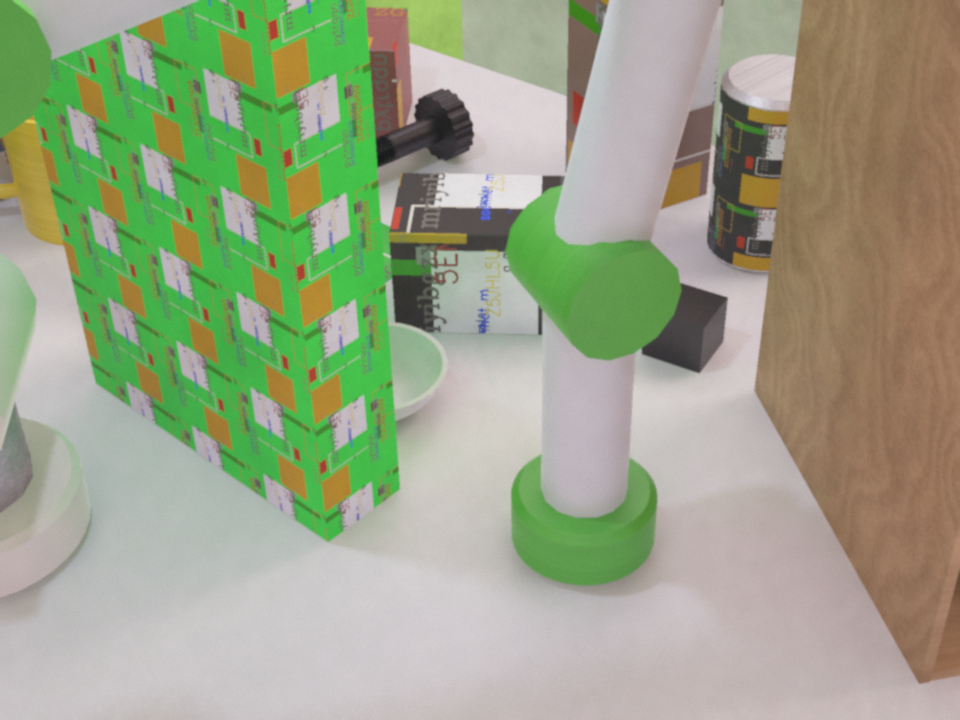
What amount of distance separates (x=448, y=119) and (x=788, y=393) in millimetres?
347

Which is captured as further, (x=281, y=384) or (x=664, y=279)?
(x=281, y=384)

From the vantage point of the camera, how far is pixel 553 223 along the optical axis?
0.64 m

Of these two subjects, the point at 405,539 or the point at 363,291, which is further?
the point at 405,539

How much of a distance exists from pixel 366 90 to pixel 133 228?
166 millimetres

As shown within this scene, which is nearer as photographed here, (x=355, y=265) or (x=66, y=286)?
(x=355, y=265)

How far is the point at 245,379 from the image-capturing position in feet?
2.39

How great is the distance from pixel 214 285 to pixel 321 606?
16.3 centimetres

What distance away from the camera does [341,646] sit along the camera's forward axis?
69.9 cm

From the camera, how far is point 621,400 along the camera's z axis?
676 mm

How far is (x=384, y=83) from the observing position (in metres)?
1.03

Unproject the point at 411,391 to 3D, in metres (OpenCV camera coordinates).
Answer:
(-0.039, 0.018, 0.840)

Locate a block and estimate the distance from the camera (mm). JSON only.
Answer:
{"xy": [691, 330], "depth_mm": 839}

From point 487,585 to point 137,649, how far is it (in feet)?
0.56

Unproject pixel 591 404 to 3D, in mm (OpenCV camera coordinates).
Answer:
(50, 20, 670)

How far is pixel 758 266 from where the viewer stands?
92.3 centimetres

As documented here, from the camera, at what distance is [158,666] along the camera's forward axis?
27.24 inches

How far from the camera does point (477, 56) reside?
152.6 cm
